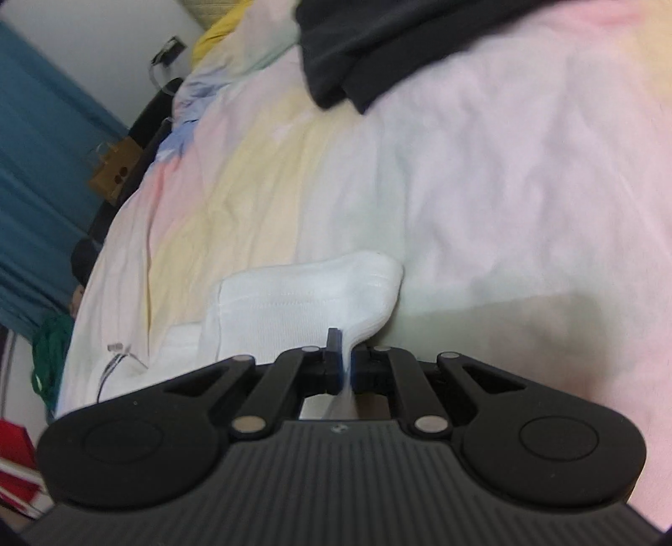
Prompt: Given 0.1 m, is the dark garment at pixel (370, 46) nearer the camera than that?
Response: No

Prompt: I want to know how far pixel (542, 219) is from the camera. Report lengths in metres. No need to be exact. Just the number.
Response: 0.13

